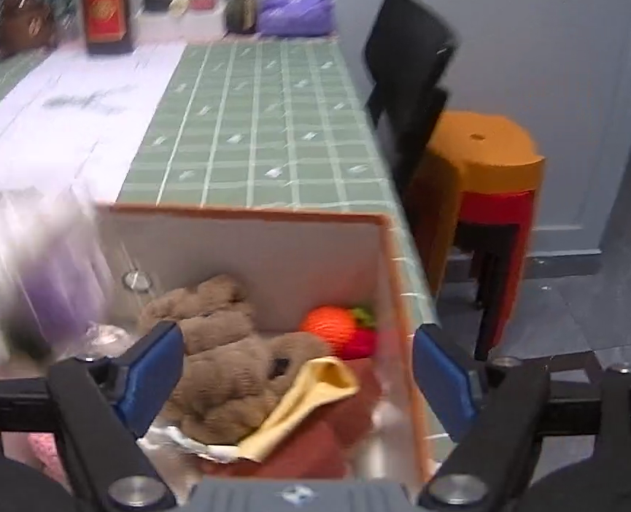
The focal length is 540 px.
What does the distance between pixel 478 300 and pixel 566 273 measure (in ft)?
1.660

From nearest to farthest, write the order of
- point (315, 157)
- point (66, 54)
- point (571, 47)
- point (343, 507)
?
point (343, 507) < point (315, 157) < point (66, 54) < point (571, 47)

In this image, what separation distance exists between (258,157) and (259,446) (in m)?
0.433

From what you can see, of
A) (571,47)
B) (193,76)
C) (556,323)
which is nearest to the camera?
(193,76)

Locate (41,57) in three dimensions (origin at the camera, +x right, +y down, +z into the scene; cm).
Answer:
(-56.1, -39.6, 96.3)

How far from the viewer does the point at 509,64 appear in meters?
1.205

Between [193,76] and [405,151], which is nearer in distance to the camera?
[405,151]

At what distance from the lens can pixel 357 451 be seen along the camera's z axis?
0.315m

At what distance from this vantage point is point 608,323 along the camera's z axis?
1.453 meters

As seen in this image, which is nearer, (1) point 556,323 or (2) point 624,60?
(2) point 624,60

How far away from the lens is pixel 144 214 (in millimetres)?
352

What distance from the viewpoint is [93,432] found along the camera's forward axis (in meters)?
0.072

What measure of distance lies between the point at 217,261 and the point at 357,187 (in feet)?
0.830

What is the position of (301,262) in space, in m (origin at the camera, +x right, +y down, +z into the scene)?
(-0.009, 0.004, 0.376)

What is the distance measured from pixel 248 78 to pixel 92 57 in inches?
13.77

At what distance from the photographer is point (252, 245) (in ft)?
1.208

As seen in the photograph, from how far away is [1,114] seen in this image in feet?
2.426

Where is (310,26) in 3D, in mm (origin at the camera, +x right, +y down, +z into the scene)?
(-9, -457, 1029)

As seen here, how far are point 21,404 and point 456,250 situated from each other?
110.7cm

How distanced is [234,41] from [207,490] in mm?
1075

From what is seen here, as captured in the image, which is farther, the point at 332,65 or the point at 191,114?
the point at 332,65

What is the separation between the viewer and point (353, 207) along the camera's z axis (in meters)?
0.560

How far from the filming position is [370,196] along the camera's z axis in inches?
22.61
